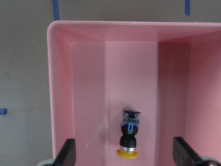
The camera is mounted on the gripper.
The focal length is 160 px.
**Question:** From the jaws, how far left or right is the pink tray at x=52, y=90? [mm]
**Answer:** Left by 83 millimetres

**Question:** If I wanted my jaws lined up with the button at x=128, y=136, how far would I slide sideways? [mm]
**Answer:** Right by 16 millimetres

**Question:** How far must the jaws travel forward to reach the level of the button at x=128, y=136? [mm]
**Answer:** 103 millimetres

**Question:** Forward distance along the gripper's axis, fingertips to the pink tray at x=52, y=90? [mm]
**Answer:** 36 millimetres

